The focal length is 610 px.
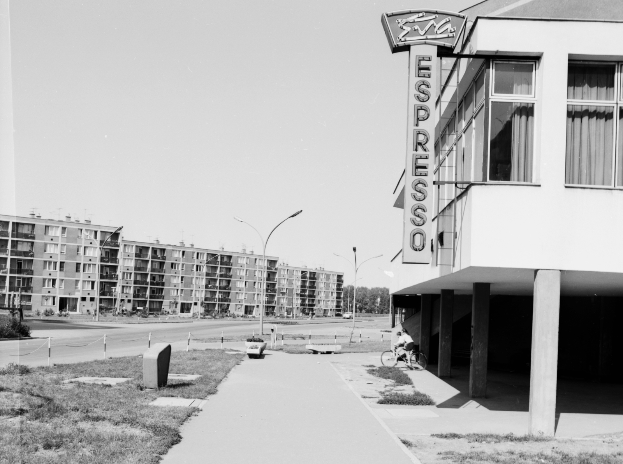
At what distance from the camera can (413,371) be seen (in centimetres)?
2184

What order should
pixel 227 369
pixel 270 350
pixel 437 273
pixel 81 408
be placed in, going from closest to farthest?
pixel 81 408, pixel 437 273, pixel 227 369, pixel 270 350

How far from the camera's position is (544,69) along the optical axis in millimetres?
11125

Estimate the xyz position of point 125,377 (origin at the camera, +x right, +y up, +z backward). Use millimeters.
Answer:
(-4883, -3819, -16109)

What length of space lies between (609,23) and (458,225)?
4551 millimetres

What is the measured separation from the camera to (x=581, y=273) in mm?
11094

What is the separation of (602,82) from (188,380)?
1168cm

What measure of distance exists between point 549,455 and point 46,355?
61.7ft

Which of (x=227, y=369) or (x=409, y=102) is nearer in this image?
(x=409, y=102)

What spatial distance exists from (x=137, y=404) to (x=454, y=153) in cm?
942

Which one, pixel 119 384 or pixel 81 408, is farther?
pixel 119 384

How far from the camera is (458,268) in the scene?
11922mm

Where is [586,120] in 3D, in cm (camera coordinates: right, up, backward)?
(510, 207, -1140)

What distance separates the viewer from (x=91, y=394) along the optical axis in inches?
494

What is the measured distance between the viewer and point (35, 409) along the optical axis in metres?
10.0

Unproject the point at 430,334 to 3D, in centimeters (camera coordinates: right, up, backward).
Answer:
(492, -423, -2530)

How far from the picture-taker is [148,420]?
32.2ft

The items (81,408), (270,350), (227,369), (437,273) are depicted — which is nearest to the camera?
(81,408)

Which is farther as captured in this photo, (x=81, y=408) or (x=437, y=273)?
(x=437, y=273)

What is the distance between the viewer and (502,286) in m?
15.4

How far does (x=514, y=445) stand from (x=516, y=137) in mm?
5488

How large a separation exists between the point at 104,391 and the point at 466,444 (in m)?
7.55

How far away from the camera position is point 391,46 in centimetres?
1201
